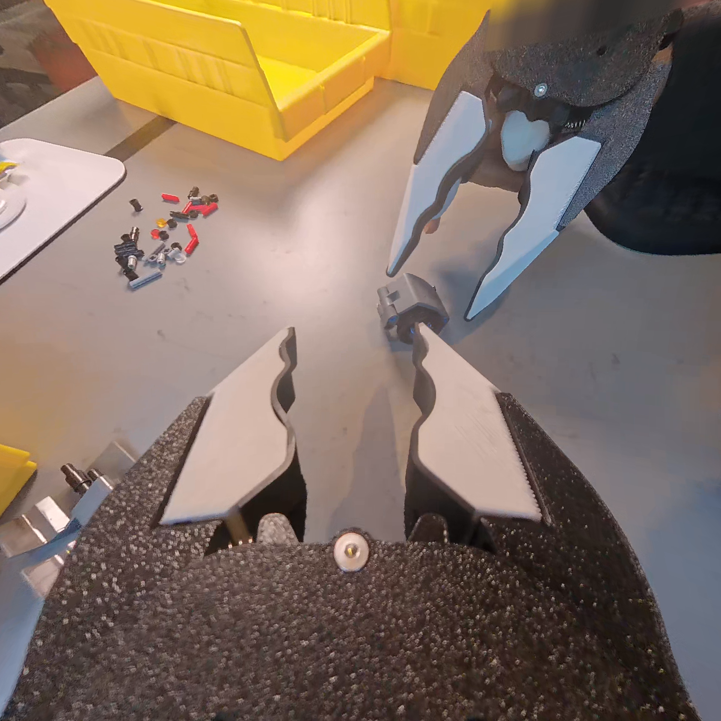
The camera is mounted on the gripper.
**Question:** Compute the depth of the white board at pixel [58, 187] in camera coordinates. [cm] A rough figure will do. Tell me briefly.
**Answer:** The white board at pixel [58, 187] appears at a camera distance of 29 cm.

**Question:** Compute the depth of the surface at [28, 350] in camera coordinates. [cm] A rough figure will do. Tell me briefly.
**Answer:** The surface at [28, 350] appears at a camera distance of 21 cm.

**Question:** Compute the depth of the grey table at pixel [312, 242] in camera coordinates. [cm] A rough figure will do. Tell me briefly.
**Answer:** The grey table at pixel [312, 242] appears at a camera distance of 26 cm.

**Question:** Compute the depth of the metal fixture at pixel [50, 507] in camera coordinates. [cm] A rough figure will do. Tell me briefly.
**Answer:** The metal fixture at pixel [50, 507] appears at a camera distance of 16 cm.

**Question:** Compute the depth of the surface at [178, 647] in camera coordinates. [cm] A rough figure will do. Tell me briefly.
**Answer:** The surface at [178, 647] appears at a camera distance of 4 cm.

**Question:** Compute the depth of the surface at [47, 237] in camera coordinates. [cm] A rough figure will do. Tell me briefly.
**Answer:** The surface at [47, 237] appears at a camera distance of 26 cm.

